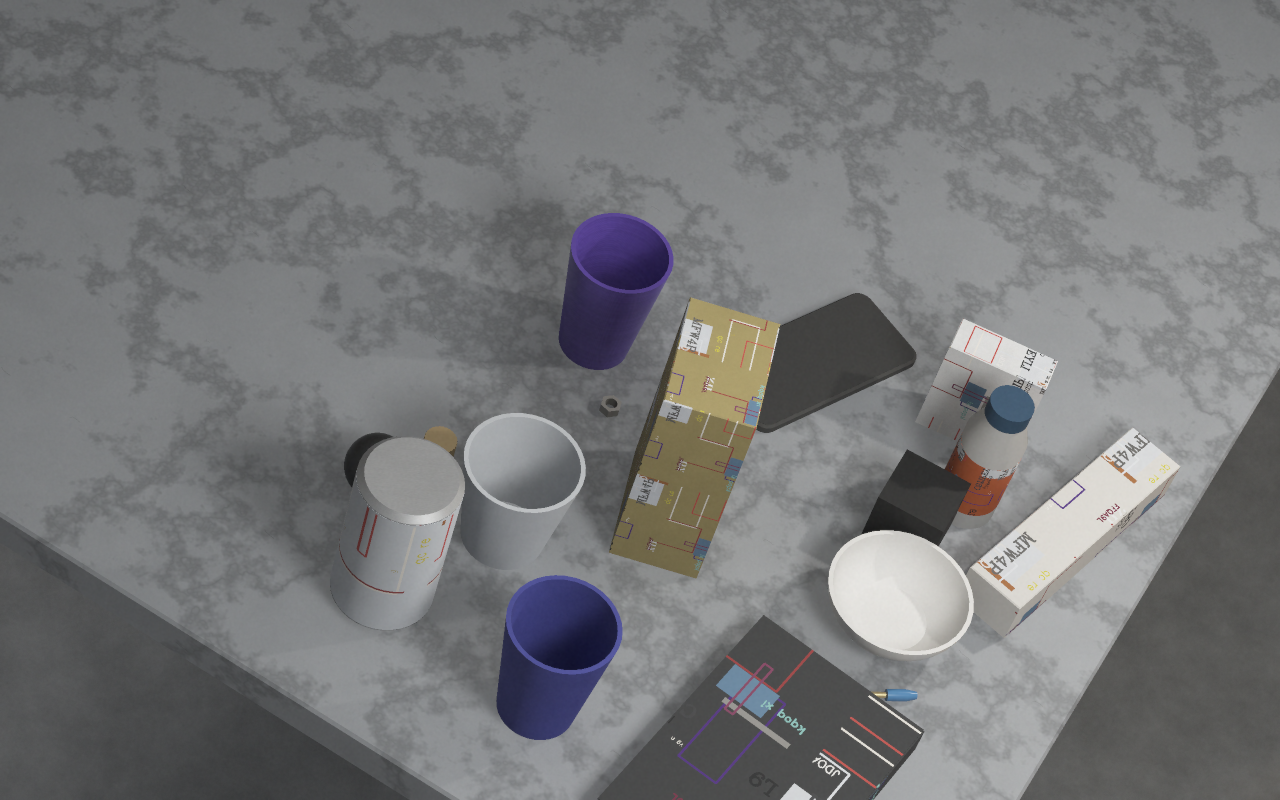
* **the surface at <246, 657> distance to camera (feet):** 6.6
* **the surface at <325, 144> camera range (feet):** 7.5
* **the cup at pixel <611, 287> distance from viewpoint (feet):** 7.0
* **the block at pixel <918, 500> observed depth (feet):** 7.0
